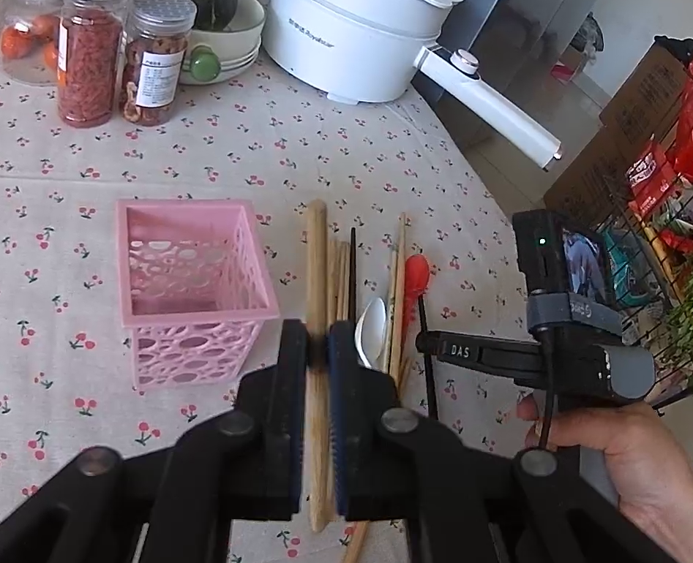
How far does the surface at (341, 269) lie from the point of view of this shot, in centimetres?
Roughly 37.8 cm.

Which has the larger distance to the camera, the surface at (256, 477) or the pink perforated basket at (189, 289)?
The more distant is the pink perforated basket at (189, 289).

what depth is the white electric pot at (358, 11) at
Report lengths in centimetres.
I'd say 41.9 cm.

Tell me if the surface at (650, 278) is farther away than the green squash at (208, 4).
Yep.

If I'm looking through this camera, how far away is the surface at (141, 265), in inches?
Somewhere near 10.2 in.

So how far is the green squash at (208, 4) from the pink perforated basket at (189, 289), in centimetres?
Just about 30.3 cm.

